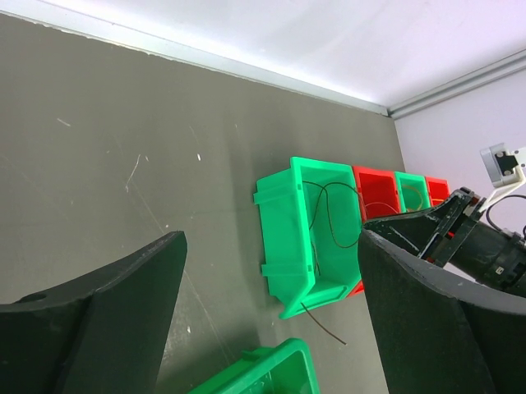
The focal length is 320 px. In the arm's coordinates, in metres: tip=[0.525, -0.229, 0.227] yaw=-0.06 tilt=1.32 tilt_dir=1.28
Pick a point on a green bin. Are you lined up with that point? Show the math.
Green bin: pixel (311, 272)
Spot straight below the gripper: (123, 276)
Gap right in the picture ≈ 0.168 m
Gap up in the picture ≈ 0.011 m
Picture right, in the arm's axes = (cos(yaw), sin(yaw)) = (cos(-0.06), sin(-0.06)) = (0.998, -0.060)
Picture up, in the arm's axes = (-sin(yaw), cos(yaw)) = (0.060, 0.998)
Move = gap right × picture right + gap up × picture up = 0.168 × (0.998, -0.060) + 0.011 × (0.060, 0.998) = (0.168, 0.001) m
Goal = tip + move = (0.525, -0.229) + (0.168, 0.001) = (0.693, -0.228) m
Distance to move = √(0.168² + 0.001²) = 0.168 m
Lined up (within 0.02 m)? 0.168 ≥ 0.02, so no
